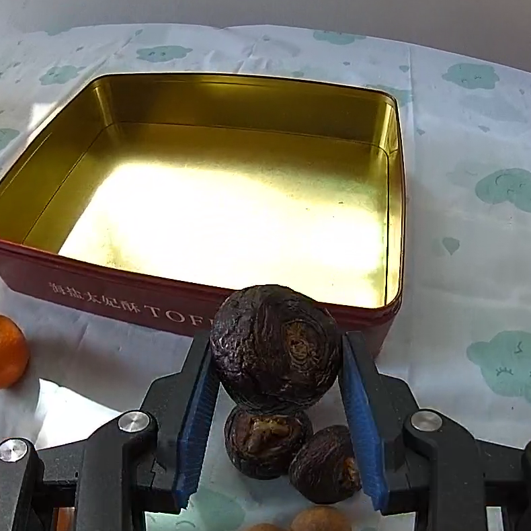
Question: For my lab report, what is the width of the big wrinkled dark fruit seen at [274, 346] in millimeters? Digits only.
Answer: 35

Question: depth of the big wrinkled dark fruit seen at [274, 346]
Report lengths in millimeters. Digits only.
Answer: 103

